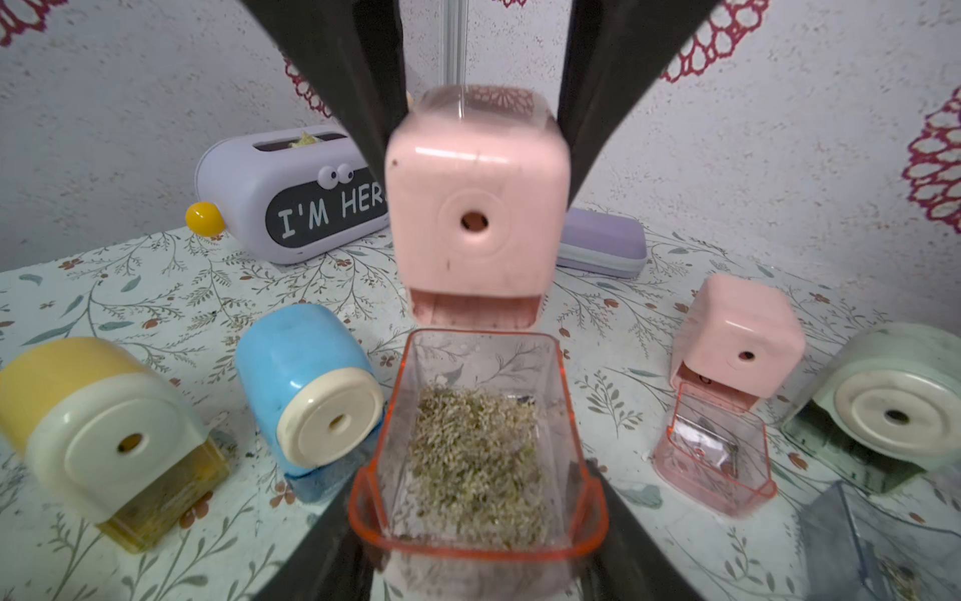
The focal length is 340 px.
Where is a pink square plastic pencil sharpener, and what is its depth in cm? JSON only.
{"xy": [478, 153], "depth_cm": 8.7}
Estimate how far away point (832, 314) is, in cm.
36.5
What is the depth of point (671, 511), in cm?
20.0
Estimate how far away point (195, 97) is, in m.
0.42
